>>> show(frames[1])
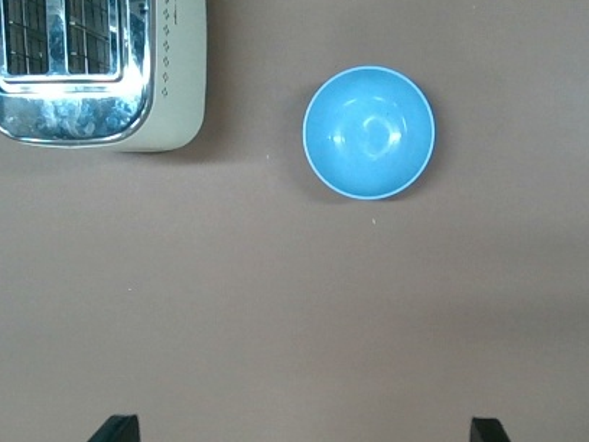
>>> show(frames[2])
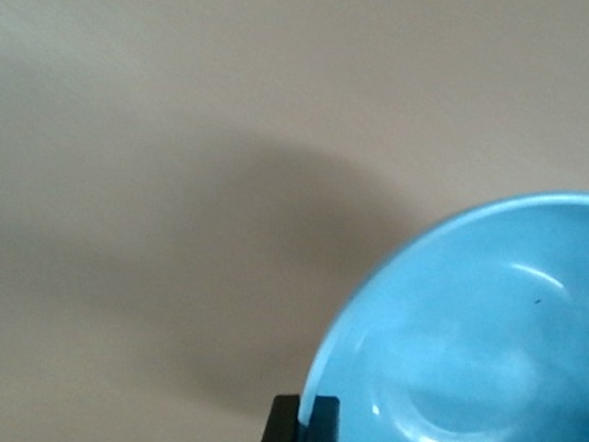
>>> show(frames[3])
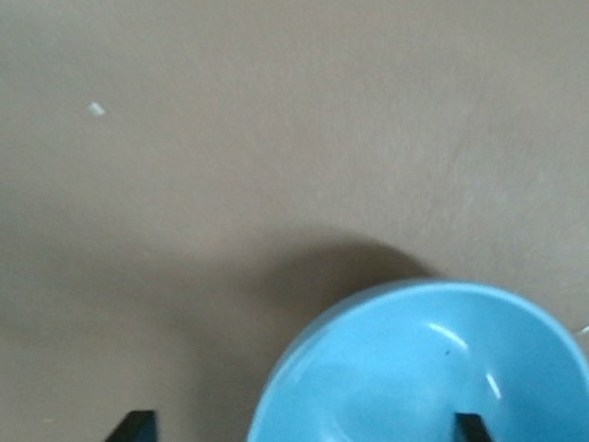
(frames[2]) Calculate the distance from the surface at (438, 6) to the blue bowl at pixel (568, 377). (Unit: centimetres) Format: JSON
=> {"value_cm": 17.6}
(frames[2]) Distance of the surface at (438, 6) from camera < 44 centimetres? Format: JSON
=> {"value": true}
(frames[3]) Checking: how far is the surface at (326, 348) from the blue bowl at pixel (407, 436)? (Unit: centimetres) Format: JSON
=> {"value_cm": 5.5}
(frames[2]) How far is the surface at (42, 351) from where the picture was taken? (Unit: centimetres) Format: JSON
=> {"value_cm": 27.6}
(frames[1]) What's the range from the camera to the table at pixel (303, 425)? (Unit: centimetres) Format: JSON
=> {"value_cm": 66.5}
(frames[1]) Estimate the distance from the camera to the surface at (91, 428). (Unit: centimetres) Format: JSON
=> {"value_cm": 69.9}
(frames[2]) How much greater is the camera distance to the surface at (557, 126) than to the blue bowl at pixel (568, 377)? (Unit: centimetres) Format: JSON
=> {"value_cm": 9.2}
